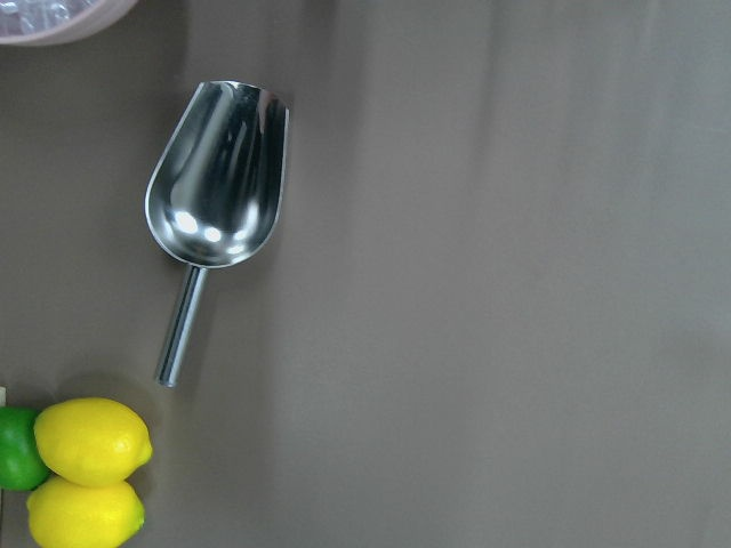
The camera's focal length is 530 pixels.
Q1. What's the z-distance of the point at <109, 255> from the camera?
(A) 22.6 centimeters
(B) 45.6 centimeters
A1. B

Q2. Let me know the depth of the point at <577, 525>.
(A) 50.0 centimeters
(B) 89.7 centimeters
A2. A

Q3. Distance of the point at <562, 230> from the lens?
(A) 20.8 centimeters
(B) 9.5 centimeters
(C) 45.7 centimeters
A3. C

Q4. So how far away from us is the point at <499, 133> in this picture?
(A) 113.2 centimeters
(B) 180.9 centimeters
(C) 44.3 centimeters
(D) 70.8 centimeters
A4. C

